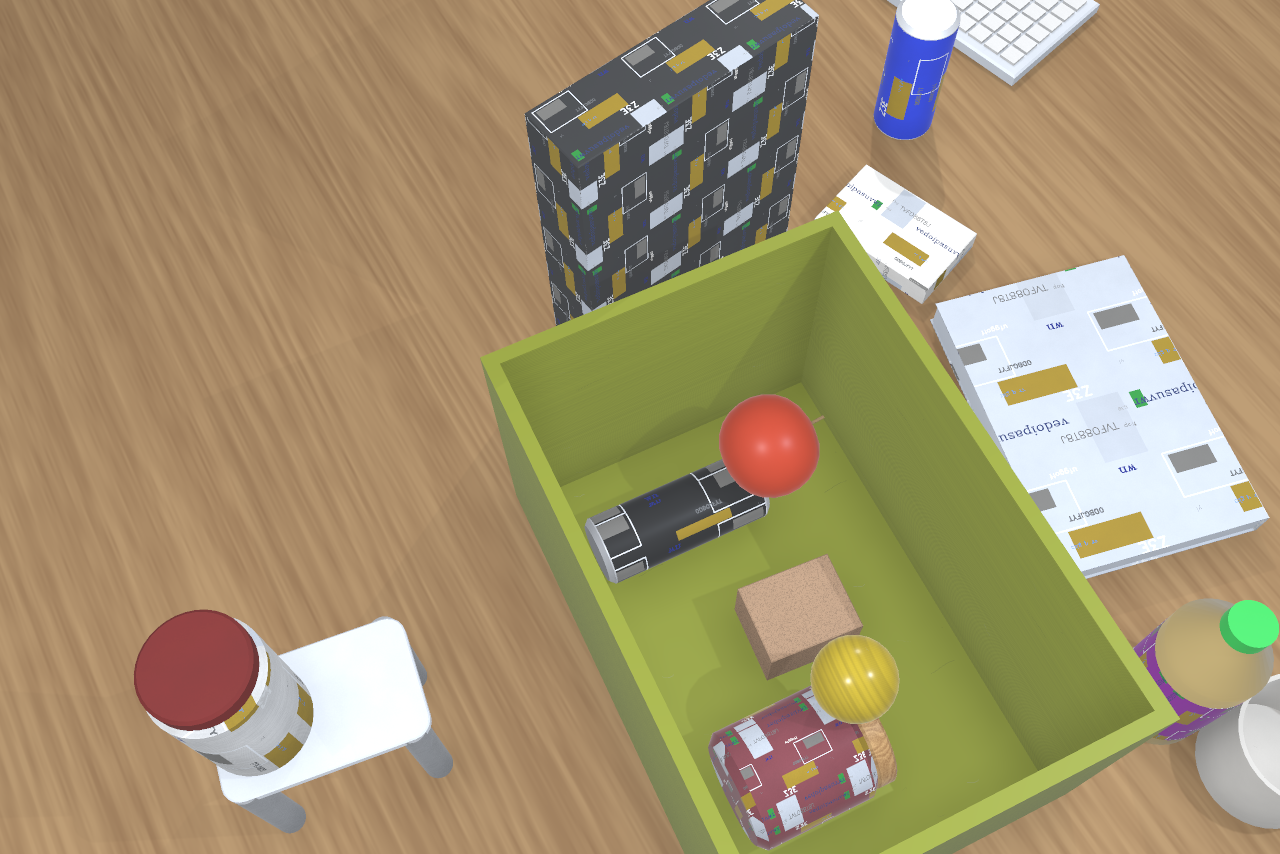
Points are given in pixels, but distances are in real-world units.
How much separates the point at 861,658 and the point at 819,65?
2.064ft

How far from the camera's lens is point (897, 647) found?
932 millimetres

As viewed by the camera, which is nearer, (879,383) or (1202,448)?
(879,383)

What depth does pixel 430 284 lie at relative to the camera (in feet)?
3.565

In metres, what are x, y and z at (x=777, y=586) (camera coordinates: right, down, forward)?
(0.099, 0.115, 0.905)

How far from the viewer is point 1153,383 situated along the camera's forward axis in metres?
1.002

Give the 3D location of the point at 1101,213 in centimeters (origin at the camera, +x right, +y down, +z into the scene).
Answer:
(40.6, -18.8, 110.7)

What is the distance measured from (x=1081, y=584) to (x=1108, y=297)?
15.51 inches

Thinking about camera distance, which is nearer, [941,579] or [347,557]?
[941,579]

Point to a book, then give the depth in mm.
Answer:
[1097,415], 990 mm

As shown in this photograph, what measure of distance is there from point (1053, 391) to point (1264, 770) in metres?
0.314

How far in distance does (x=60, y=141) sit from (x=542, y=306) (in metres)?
0.489

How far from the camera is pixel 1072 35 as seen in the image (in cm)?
120.0

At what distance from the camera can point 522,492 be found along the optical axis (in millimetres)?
923

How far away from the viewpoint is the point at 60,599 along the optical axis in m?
0.964

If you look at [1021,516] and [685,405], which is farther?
[685,405]

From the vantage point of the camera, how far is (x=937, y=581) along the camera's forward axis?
92.5 centimetres

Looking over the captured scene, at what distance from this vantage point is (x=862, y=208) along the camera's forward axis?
108.8cm
